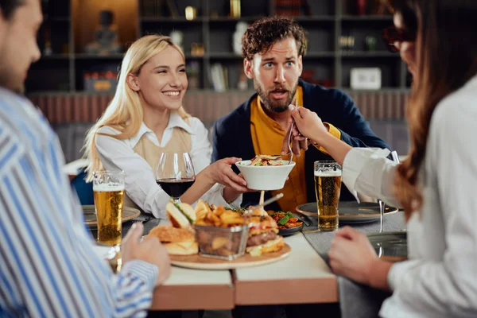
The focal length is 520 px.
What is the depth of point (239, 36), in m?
5.805
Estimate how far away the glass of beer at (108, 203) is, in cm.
141.4
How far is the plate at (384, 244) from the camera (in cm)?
130.3
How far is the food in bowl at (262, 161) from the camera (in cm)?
153.0
